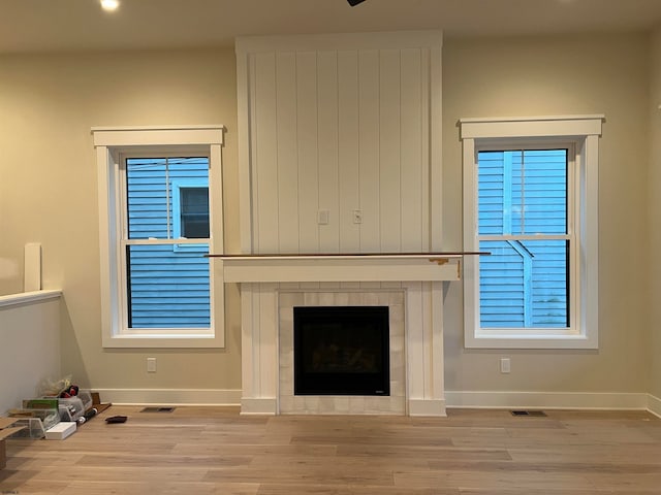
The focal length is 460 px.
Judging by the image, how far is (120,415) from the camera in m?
3.43

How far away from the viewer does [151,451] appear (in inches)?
110

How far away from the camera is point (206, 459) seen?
8.79 feet

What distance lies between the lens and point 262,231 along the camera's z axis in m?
3.40

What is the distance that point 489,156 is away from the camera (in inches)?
141

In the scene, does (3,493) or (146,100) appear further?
(146,100)

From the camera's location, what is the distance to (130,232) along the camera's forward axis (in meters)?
3.79

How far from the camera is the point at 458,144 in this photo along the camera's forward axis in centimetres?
349

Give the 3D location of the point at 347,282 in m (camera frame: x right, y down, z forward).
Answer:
(0.12, 0.25, 3.35)

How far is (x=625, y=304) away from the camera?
11.3 feet

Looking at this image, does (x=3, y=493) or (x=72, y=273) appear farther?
(x=72, y=273)

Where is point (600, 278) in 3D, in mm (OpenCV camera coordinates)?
(2020, 236, 3455)

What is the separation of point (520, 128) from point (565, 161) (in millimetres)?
485

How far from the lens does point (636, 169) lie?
340 centimetres

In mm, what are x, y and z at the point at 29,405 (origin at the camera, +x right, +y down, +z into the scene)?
(-2050, 1079, 3145)

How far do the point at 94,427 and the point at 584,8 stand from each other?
433 centimetres

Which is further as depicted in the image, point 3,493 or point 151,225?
point 151,225

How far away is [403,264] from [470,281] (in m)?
0.63

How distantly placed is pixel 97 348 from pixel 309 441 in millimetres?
1946

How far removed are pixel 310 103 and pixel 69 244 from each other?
2216 millimetres

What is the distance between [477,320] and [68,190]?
3391mm
